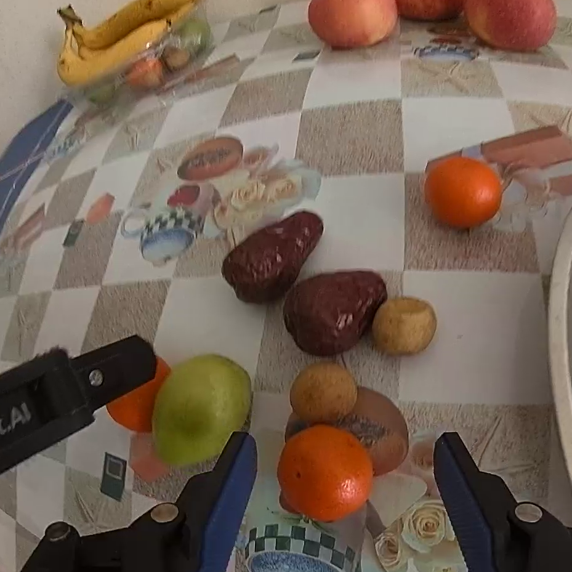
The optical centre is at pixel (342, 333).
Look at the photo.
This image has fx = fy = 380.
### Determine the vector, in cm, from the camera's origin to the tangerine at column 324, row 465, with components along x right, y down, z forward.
-0.6, 4.1, 12.3

